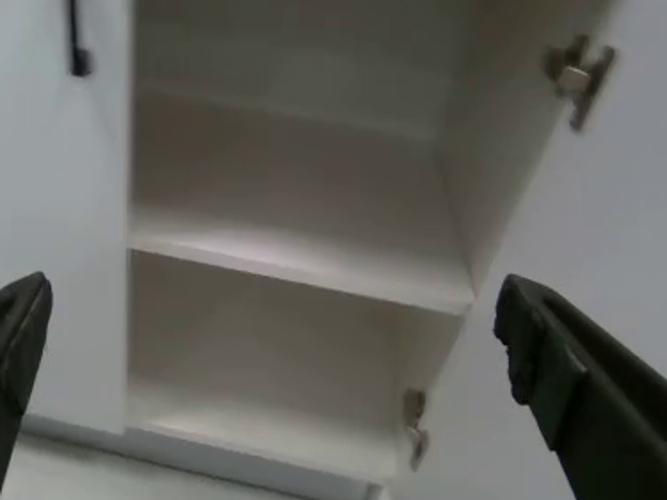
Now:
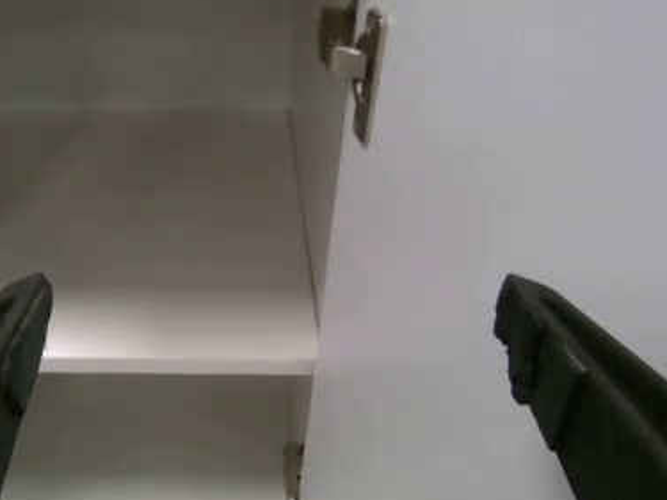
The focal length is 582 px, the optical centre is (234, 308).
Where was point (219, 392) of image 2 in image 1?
[335, 356]
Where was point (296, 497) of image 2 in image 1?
[414, 427]
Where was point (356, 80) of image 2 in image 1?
[578, 92]
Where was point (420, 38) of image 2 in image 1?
[648, 62]
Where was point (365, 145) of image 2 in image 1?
[578, 131]
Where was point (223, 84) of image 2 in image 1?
[386, 113]
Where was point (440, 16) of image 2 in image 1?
out of view
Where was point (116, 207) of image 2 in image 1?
[306, 181]
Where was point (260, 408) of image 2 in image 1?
[369, 374]
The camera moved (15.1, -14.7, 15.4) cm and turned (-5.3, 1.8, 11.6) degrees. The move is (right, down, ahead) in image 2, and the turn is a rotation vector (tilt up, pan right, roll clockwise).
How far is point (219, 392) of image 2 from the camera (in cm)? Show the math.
In image 1: (335, 356)
Lens distortion: small
Corrected for the turn = (335, 356) rotated by (5.3, -1.8, -11.6) degrees = (318, 283)
Disparity in y = 283 − 392 = -109 px
Pixels from centre = 283 − 308 = -25 px
Depth = (focal length × move down − pixels from centre × move ahead) / disparity = (582 × (-14.7) − (-25) × 15.4) / (-109) = (-8555.4 − (-385)) / (-109) = -8170.4 / (-109) = 75.0 cm
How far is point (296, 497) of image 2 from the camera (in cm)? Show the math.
In image 1: (414, 427)
Lens distortion: small
Corrected for the turn = (414, 427) rotated by (5.3, -1.8, -11.6) degrees = (407, 336)
Disparity in y = 336 − 497 = -161 px
Pixels from centre = 336 − 308 = 28 px
Depth = (focal length × move down − pixels from centre × move ahead) / disparity = (582 × (-14.7) − 28 × 15.4) / (-161) = (-8555.4 − 431.2) / (-161) = -8986.6 / (-161) = 55.8 cm
